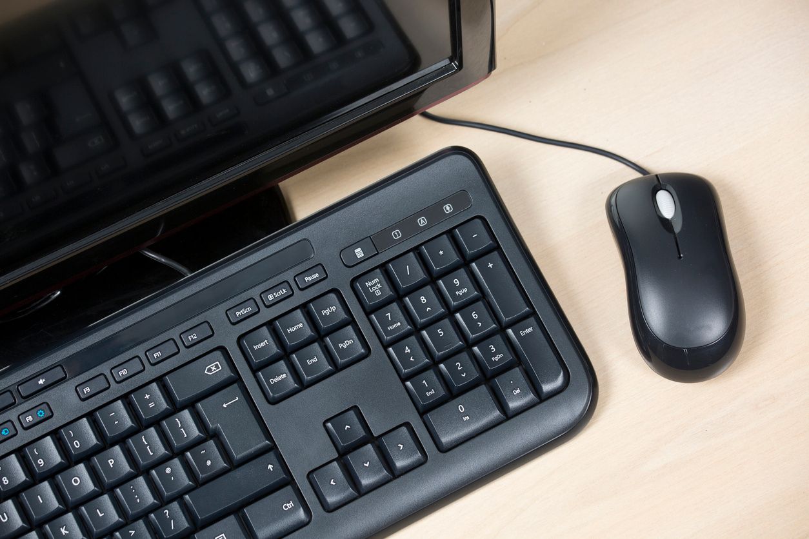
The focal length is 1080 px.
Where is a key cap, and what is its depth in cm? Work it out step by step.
Pixel: (235, 488)
Edges: (188, 512), (280, 465)
Apparent size = √((280 − 188)² + (512 − 465)²) = 103 px
Real size ≈ 4.9 cm
Depth = focal length × real size ÷ apparent size = 1080 × 4.9 ÷ 103 = 51.4 cm
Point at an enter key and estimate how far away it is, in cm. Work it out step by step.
Pixel: (234, 423)
Edges: (213, 394), (257, 454)
Apparent size = √((257 − 213)² + (454 − 394)²) = 74 px
Real size ≈ 3.5 cm
Depth = focal length × real size ÷ apparent size = 1080 × 3.5 ÷ 74 = 51.1 cm
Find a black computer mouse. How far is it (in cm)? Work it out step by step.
Pixel: (678, 274)
Edges: (653, 175), (702, 380)
Apparent size = √((702 − 653)² + (380 − 175)²) = 211 px
Real size ≈ 10.4 cm
Depth = focal length × real size ÷ apparent size = 1080 × 10.4 ÷ 211 = 53.2 cm
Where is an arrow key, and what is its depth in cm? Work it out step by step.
Pixel: (333, 485)
Edges: (320, 467), (343, 505)
Apparent size = √((343 − 320)² + (505 − 467)²) = 44 px
Real size ≈ 2.1 cm
Depth = focal length × real size ÷ apparent size = 1080 × 2.1 ÷ 44 = 51.5 cm
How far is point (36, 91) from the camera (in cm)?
45.3
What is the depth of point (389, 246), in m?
0.534
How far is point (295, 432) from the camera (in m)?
0.519
